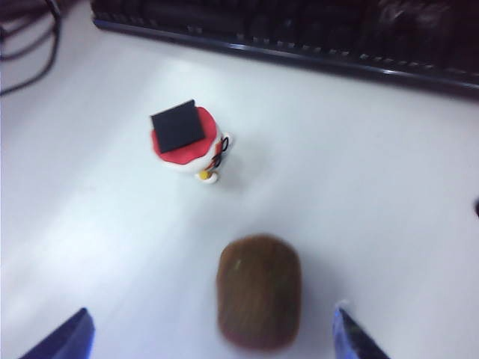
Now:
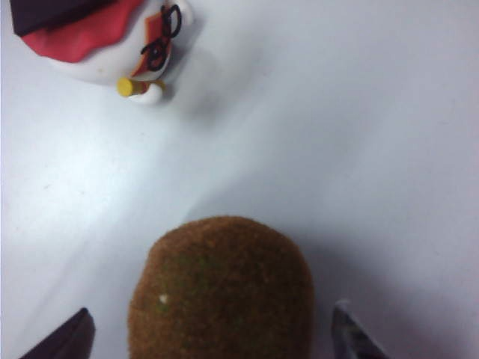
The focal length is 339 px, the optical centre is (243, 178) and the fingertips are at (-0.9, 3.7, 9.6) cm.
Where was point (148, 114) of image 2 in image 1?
[206, 189]
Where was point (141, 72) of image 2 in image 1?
[209, 168]
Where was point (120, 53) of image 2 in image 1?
[203, 160]
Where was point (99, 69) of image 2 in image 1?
[192, 167]
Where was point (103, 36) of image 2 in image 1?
[198, 153]
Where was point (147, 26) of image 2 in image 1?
[215, 147]
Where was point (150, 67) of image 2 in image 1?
[214, 165]
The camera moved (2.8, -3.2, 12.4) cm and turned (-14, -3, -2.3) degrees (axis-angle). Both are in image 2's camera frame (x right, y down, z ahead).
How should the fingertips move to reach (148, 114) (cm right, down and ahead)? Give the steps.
Same point in image 1: (206, 189)
Lens distortion: small
Without the rotation = (206, 189) rotated by (14, 3, 2.3) degrees = (225, 104)
Parallax in x = 225 - 148 = 77 px
Pixels from centre = 225 - 243 = -18 px
Depth = (focal length × move right - pixels from centre × move ahead) / parallax = (339 × 2.8 - (-18) × 12.4) / 77 = (949.2 - (-223.2)) / 77 = 1172.4 / 77 = 15.2 cm
Right of the camera = (x - centre x) × depth / focal length = (148 - 243) × 15.2 / 339 = -4.3 cm
Down from the camera = (y - centre y) × depth / focal length = (114 - 178) × 15.2 / 339 = -2.9 cm
Offset = (right, down, depth) - fingertips = (-4.3, -2.9, 15.2) - (-0.9, 3.7, 9.6) = (-3.4, -6.6, 5.6) cm
Would closing now pinch that exact spot? no
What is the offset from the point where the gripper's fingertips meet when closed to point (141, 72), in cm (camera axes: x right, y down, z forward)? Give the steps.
Same point in image 1: (209, 168)
Lens distortion: small
Without the rotation = (209, 168) rotated by (14, 3, 2.3) degrees = (228, 82)
Parallax in x = 228 - 141 = 87 px
Pixels from centre = 228 - 243 = -15 px
Depth = (focal length × move right - pixels from centre × move ahead) / parallax = (339 × 2.8 - (-15) × 12.4) / 87 = (949.2 - (-186)) / 87 = 1135.2 / 87 = 13.0 cm
Right of the camera = (x - centre x) × depth / focal length = (141 - 243) × 13.0 / 339 = -3.9 cm
Down from the camera = (y - centre y) × depth / focal length = (72 - 178) × 13.0 / 339 = -4.1 cm
Offset = (right, down, depth) - fingertips = (-3.9, -4.1, 13.0) - (-0.9, 3.7, 9.6) = (-3.0, -7.8, 3.4) cm
Would closing now pinch that exact spot? no
